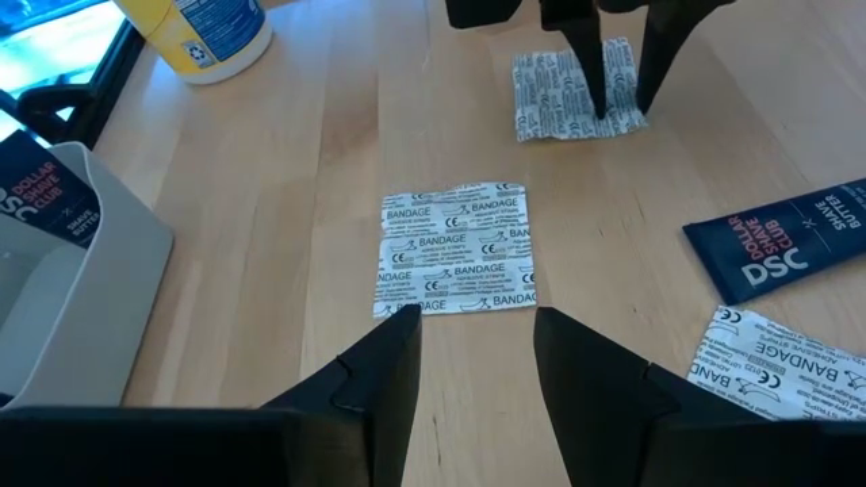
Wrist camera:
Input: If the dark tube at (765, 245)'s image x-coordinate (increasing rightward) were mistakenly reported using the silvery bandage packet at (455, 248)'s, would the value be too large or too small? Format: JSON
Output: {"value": "too small"}
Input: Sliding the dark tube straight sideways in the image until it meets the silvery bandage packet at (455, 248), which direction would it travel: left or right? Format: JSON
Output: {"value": "left"}
